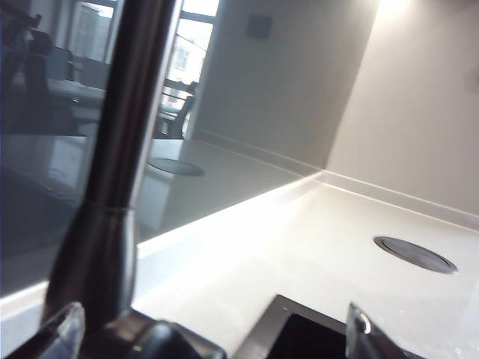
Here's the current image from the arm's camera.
What is the remaining forward travel for the fingers to reach the faucet pipe?
7.0 centimetres or so.
left or right of the gripper, the faucet pipe?
The faucet pipe? left.
How much should the hand move up or down, in its own frame, to line up with the faucet pipe?
Looks like 1.9 centimetres up.
